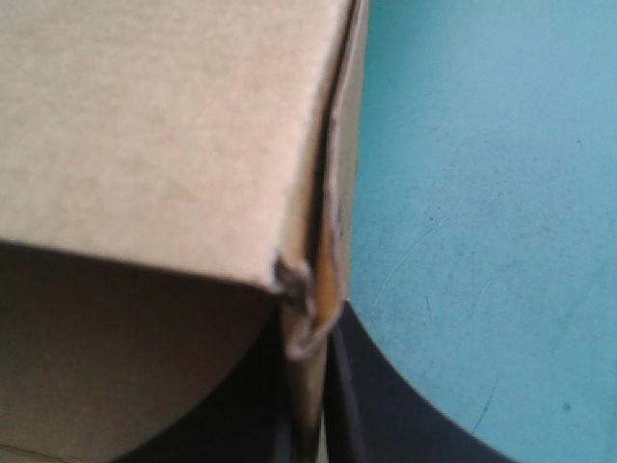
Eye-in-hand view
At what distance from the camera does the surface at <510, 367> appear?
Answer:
Around 24.2cm
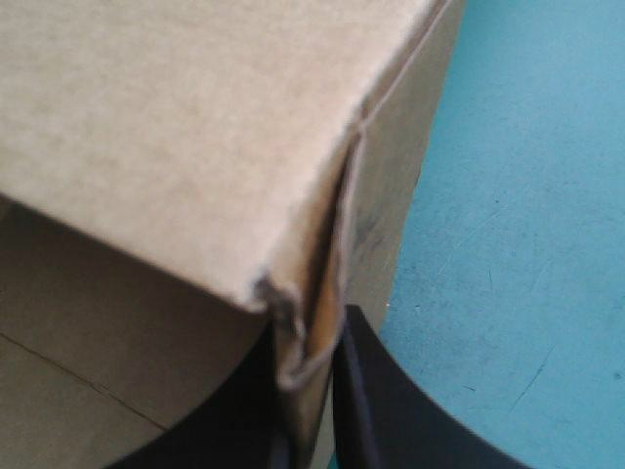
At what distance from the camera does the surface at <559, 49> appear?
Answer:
Around 39.3cm
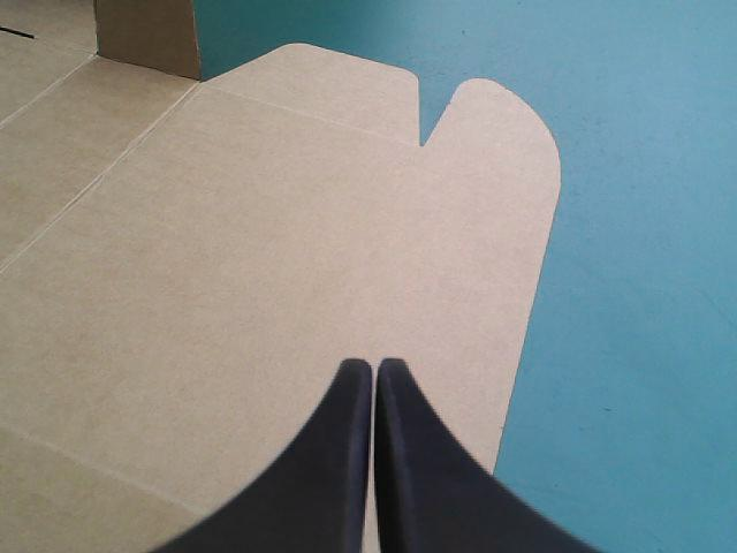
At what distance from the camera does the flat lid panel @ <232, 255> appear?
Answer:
Around 33.7cm
